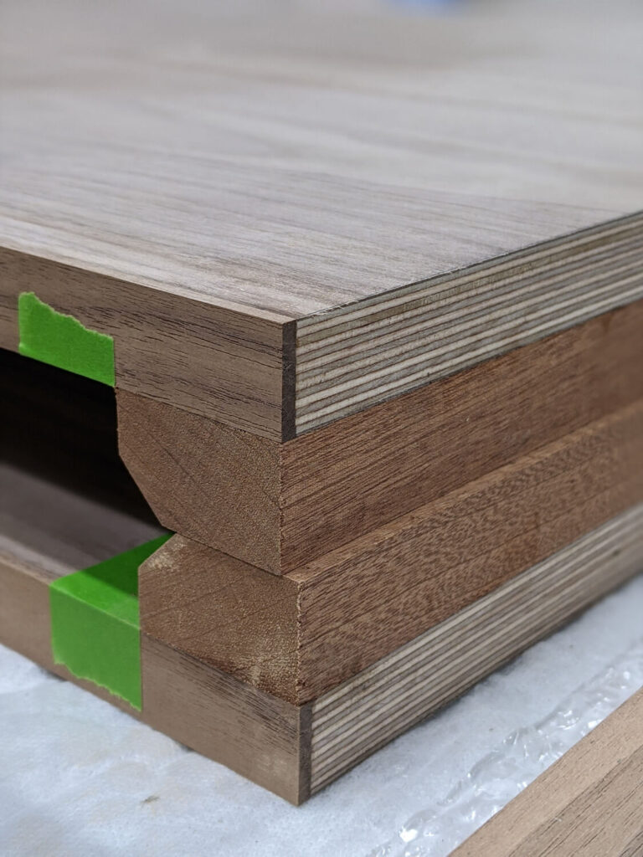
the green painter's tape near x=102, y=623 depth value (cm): 30.7
